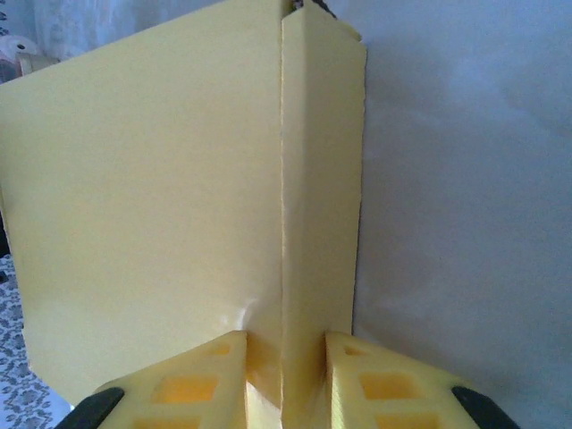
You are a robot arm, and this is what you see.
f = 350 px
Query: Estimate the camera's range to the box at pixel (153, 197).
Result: 10.9 centimeters
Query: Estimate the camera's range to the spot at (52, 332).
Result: 18.7 centimeters
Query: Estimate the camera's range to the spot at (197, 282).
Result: 10.1 centimeters
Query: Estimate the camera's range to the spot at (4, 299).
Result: 61.4 centimeters
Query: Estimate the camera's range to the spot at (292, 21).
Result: 6.9 centimeters
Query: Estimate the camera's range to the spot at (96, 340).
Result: 15.3 centimeters
